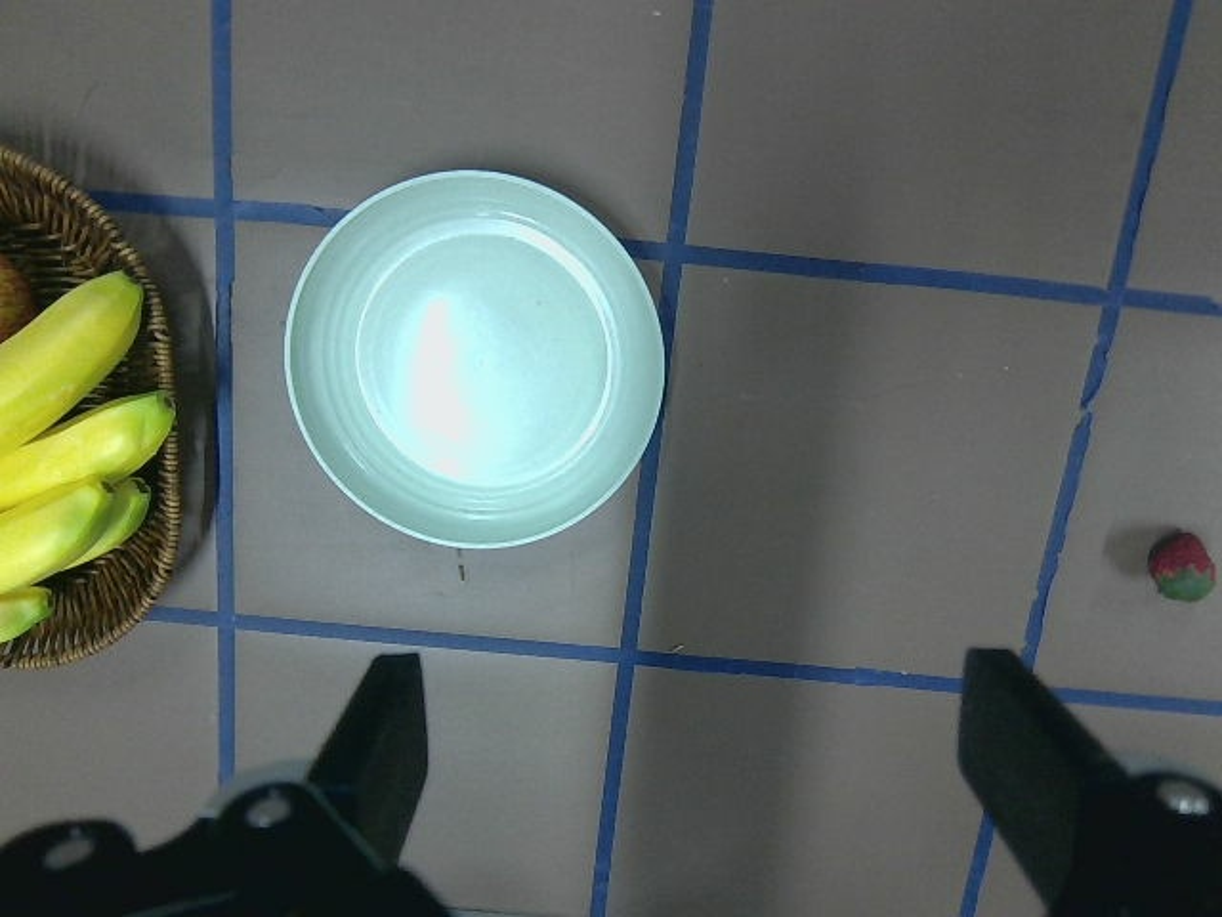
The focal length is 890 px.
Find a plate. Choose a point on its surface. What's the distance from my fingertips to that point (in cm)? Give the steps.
Where the fingertips would meet: pixel (690, 672), depth ≈ 15.9 cm
Plate: pixel (472, 339), depth ≈ 47.3 cm
Ahead = object depth - fingertip depth = 47.3 - 15.9 = 31.4 cm
Right of the fingertips ≈ -9.3 cm
Down from the fingertips ≈ -10.0 cm
Distance = √(ahead² + right² + down²) = √(31.4² + (-9.3)² + (-10.0)²) = 34.2 cm
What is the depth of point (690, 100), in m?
0.450
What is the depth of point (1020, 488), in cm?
50.2
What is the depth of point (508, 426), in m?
0.484
